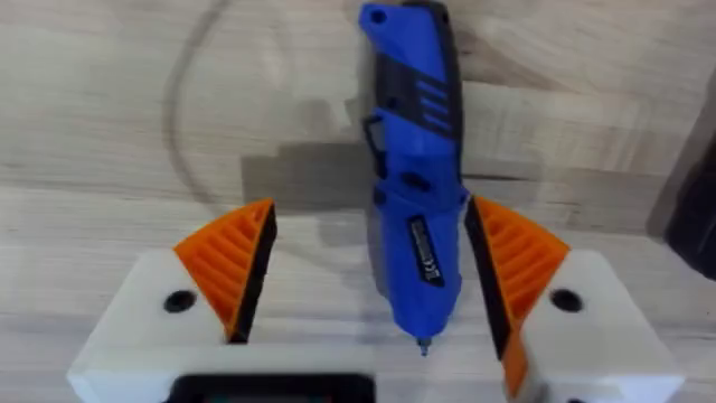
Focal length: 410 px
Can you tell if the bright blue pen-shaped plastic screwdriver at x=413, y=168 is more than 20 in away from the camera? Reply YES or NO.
NO
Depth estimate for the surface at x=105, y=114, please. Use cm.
23.1 cm
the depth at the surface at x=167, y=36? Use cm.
21.9 cm
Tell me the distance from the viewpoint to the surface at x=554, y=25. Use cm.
23.5 cm
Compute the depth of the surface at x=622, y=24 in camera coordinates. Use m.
0.238 m
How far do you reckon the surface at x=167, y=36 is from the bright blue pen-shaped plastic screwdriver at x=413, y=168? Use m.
0.149 m
